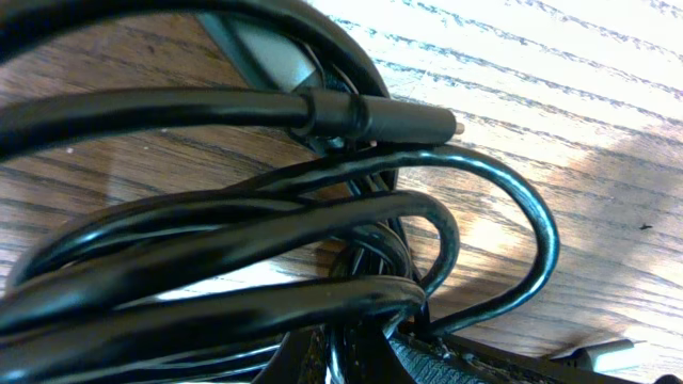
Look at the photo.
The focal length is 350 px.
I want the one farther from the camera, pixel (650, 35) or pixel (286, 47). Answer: Pixel (650, 35)
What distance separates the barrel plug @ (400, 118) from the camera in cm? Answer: 6.3 centimeters
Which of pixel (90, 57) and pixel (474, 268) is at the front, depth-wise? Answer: Pixel (90, 57)
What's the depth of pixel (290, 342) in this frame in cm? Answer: 6.7 centimeters
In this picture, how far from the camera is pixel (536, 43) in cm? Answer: 8.5 centimeters
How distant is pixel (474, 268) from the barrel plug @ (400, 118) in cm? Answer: 7.3 centimeters
